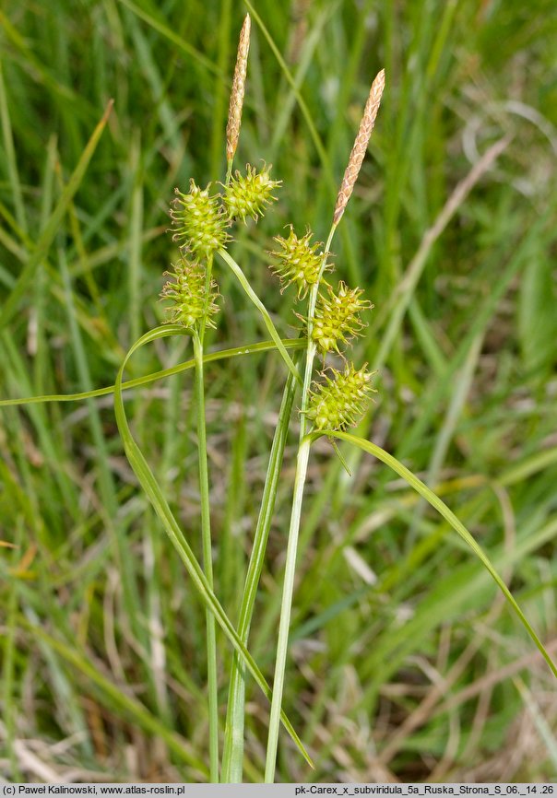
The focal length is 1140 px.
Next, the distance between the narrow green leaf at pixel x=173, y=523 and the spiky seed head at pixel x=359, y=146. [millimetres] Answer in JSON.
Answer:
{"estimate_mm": 61}
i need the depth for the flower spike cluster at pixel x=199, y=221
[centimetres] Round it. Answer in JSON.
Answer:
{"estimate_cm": 16}
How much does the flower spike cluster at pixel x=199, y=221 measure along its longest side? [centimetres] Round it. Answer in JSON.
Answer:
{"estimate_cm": 1}
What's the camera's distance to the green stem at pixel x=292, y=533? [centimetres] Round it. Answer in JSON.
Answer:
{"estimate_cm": 17}
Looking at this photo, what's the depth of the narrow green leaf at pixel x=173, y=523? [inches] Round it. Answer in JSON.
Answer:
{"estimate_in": 7}
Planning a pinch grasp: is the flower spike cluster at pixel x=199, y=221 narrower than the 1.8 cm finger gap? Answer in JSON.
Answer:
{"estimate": true}
